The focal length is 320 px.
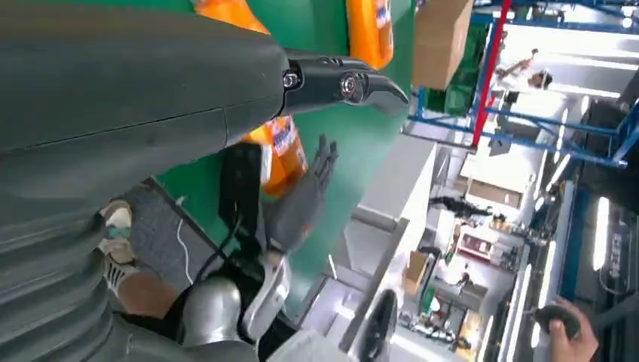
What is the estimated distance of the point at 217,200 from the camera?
0.437m

